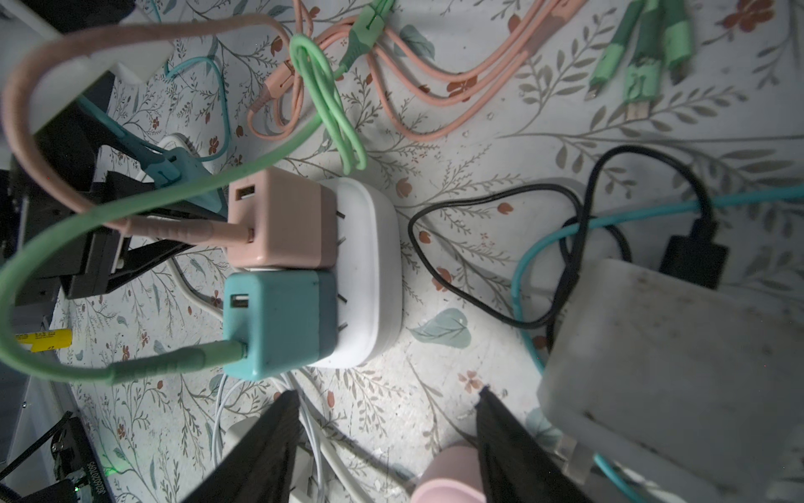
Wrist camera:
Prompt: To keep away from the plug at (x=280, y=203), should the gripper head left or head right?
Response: Right

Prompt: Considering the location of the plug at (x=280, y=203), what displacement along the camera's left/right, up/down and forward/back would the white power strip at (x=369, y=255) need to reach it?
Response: 36 millimeters left, then 22 millimeters up, then 23 millimeters back

